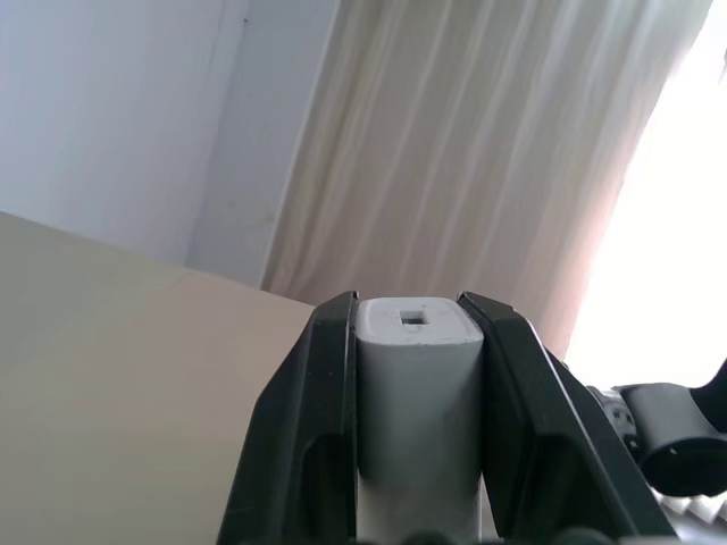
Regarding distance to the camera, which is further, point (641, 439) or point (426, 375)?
point (641, 439)

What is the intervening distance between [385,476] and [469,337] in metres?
0.028

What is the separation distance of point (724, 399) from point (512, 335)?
12.70 inches

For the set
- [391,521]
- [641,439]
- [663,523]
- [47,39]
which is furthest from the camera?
[47,39]

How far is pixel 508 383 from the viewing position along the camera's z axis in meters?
0.065

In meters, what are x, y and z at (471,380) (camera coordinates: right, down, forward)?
(0.018, 0.018, 0.073)

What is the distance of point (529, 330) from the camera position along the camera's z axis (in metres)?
0.075

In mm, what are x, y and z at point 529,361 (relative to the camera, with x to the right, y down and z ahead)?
(25, 13, 68)

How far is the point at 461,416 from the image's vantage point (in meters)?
0.074

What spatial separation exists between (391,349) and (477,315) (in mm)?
20

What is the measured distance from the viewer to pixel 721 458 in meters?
0.296

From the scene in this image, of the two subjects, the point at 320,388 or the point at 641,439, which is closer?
the point at 320,388

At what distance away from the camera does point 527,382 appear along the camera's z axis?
64 millimetres

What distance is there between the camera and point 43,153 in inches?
32.46

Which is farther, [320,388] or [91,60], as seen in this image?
[91,60]

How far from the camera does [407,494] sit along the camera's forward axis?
7.6cm

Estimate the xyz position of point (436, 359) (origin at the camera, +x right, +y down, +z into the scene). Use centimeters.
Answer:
(1.2, 1.4, 7.2)

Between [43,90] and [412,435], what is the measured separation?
3.304 ft

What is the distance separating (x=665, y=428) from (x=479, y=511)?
300 mm

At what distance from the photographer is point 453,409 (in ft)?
0.240

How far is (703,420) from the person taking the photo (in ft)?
0.999

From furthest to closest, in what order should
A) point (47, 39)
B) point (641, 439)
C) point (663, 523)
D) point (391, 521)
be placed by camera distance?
point (47, 39)
point (641, 439)
point (391, 521)
point (663, 523)
